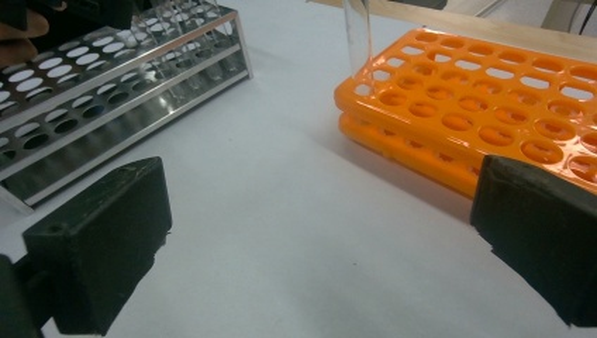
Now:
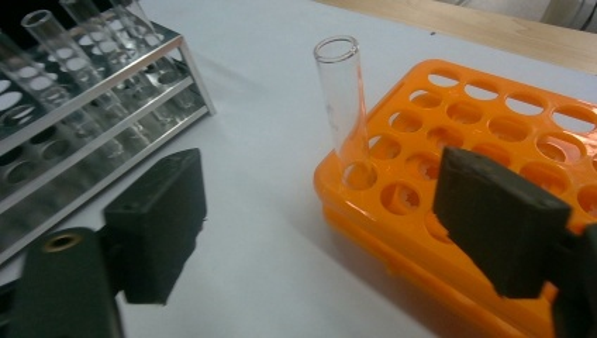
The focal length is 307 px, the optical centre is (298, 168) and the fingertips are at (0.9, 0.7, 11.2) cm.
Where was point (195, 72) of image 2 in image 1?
[242, 40]
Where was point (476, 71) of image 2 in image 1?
[448, 34]
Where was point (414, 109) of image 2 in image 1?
[405, 55]
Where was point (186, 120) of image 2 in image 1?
[229, 80]
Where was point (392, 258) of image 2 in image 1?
[387, 144]
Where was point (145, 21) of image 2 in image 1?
[211, 3]
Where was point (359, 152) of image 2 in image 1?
[366, 78]
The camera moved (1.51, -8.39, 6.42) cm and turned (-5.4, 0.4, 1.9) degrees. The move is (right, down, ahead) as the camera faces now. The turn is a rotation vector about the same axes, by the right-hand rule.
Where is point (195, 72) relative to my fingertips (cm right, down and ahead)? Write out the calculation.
Same point in image 1: (242, 40)
Lens distortion: small
With the camera's turn undone = (242, 40) rotated by (5.4, -0.4, -1.9) degrees = (232, 6)
Parallax in y = 6 − 72 = -66 px
Pixels from centre = 6 − 168 = -162 px
Depth = (focal length × move down − pixels from centre × move ahead) / parallax = (307 × (-8.39) − (-162) × 6.42) / (-66) = (-2575.73 − (-1040.04)) / (-66) = -1535.69 / (-66) = 23.3 cm
Right of the camera = (x − centre x) × depth / focal length = (195 − 298) × 23.3 / 307 = -7.8 cm
Down from the camera = (y − centre y) × depth / focal length = (72 − 168) × 23.3 / 307 = -7.3 cm
From the fingertips = (right, down, depth) − fingertips = (-7.8, -7.3, 23.3) − (0.9, 0.7, 11.2) = (-8.7, -8.0, 12.1) cm
Between the fingers? no
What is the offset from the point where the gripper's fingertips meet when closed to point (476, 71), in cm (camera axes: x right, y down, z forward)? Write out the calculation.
Same point in image 1: (448, 34)
Lens distortion: small
With the camera's turn undone = (448, 34) rotated by (5.4, -0.4, -1.9) degrees = (447, -7)
Parallax in y = -7 − 71 = -78 px
Pixels from centre = -7 − 168 = -175 px
Depth = (focal length × move down − pixels from centre × move ahead) / parallax = (307 × (-8.39) − (-175) × 6.42) / (-78) = (-2575.73 − (-1123.5)) / (-78) = -1452.23 / (-78) = 18.6 cm
Right of the camera ≈ 10.9 cm
Down from the camera ≈ -6.0 cm
From the fingertips = (right, down, depth) − fingertips = (10.9, -6.0, 18.6) − (0.9, 0.7, 11.2) = (10.0, -6.7, 7.4) cm
Between the fingers? no
